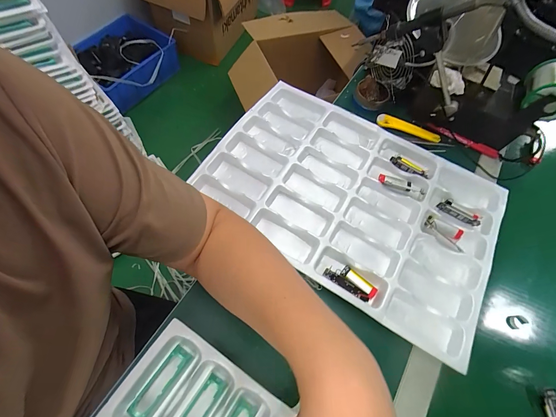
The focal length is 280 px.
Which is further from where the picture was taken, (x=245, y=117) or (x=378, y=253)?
(x=245, y=117)

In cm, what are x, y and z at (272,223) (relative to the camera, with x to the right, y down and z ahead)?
(-0.8, 2.4, 43.7)

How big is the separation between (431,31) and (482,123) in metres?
0.212

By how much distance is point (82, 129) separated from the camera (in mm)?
198

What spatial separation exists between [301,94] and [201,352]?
0.463 m

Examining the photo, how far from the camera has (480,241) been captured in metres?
0.439

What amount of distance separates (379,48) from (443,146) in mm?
215

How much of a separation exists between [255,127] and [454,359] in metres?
0.461

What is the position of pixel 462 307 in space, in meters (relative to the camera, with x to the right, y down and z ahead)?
(0.259, 0.138, 0.386)

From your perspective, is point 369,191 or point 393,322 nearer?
point 393,322

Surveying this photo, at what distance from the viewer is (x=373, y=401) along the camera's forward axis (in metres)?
0.154

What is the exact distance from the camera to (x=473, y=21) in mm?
443

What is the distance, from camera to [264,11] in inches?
77.74

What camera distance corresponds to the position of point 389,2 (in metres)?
0.758

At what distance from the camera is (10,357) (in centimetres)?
18.7

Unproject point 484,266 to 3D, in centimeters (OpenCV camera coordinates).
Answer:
(30.6, 8.6, 40.9)

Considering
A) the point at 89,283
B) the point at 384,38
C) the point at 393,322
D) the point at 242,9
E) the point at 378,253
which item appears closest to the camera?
the point at 89,283

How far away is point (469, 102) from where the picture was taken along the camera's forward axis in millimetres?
494

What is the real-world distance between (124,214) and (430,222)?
42.8 centimetres

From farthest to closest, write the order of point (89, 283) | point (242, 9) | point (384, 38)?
point (242, 9)
point (384, 38)
point (89, 283)

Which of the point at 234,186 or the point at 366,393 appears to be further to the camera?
the point at 234,186

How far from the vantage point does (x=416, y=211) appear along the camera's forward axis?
458 mm

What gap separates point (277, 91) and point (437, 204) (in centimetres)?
35.6
